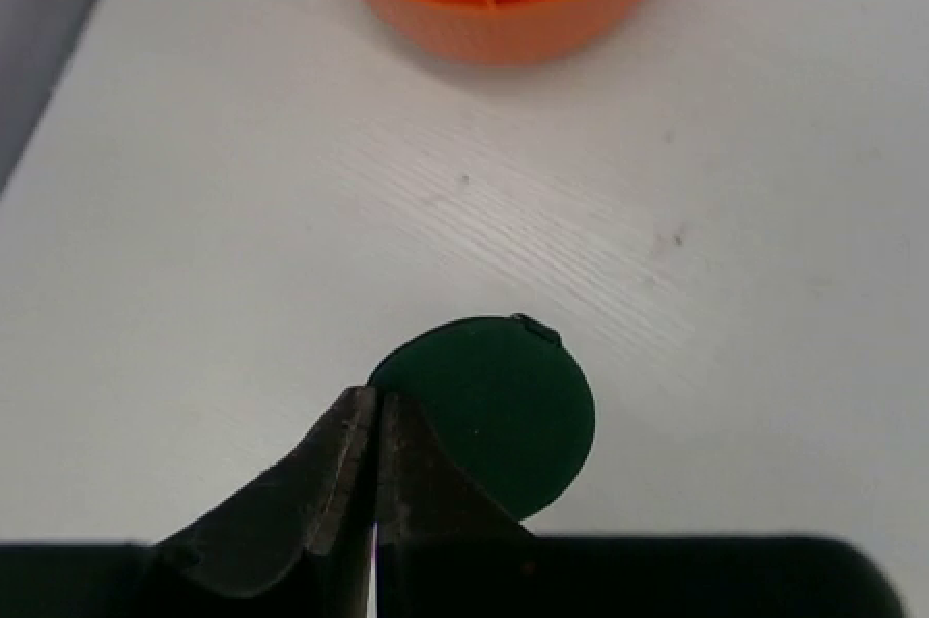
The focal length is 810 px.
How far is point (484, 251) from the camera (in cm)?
35.6
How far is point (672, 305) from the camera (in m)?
0.346
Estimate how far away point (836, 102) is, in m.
0.336
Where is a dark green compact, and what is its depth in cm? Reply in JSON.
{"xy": [488, 409], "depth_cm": 14.9}
